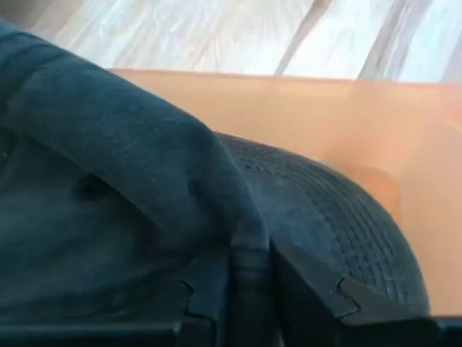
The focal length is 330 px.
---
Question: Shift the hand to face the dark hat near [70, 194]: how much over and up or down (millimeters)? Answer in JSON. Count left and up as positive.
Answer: {"left_mm": 61, "up_mm": 14}

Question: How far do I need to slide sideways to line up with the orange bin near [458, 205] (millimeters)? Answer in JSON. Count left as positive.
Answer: {"left_mm": -127}

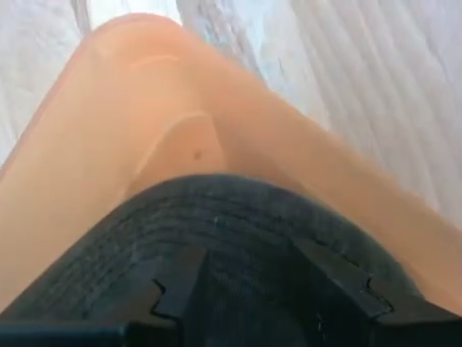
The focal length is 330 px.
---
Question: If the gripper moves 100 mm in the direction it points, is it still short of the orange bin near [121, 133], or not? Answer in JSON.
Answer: {"answer": false}

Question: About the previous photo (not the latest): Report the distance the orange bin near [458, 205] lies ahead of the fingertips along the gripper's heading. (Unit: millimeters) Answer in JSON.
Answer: {"answer_mm": 74}

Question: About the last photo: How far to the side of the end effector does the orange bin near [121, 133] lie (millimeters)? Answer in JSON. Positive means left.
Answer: {"left_mm": 53}

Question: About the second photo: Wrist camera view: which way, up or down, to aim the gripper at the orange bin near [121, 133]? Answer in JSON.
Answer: {"answer": "up"}

